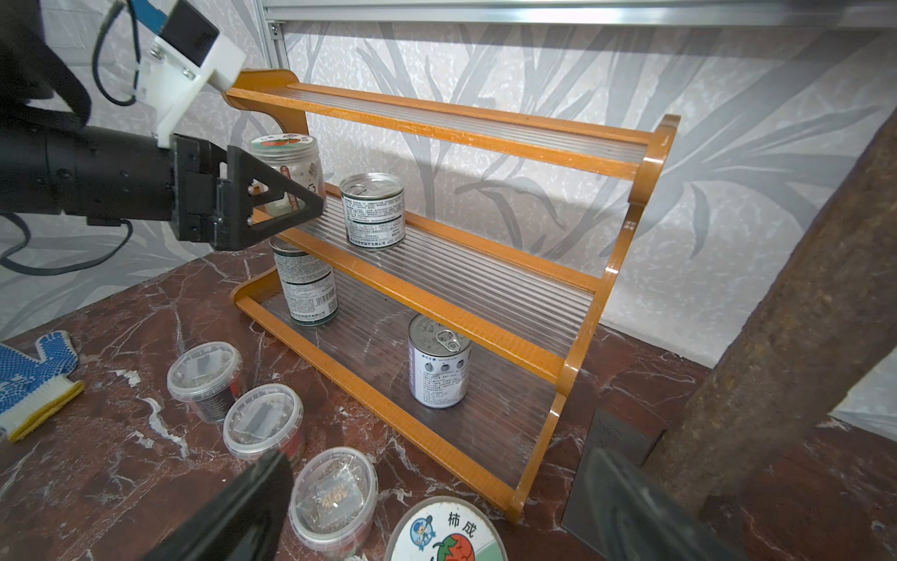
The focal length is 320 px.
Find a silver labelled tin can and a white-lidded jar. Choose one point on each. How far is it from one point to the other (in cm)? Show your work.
Silver labelled tin can: at (437, 347), depth ≈ 34.1 cm
White-lidded jar: at (263, 421), depth ≈ 31.0 cm
Offset across the image ≈ 18.2 cm
Depth offset = 34.1 - 31.0 = 3.1 cm
Total distance = √(offset across the image² + depth offset²) = √(18.2² + 3.1²) = 18.5 cm
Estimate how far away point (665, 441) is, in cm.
27.7
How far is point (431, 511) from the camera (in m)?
0.231
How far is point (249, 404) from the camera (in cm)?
32.1
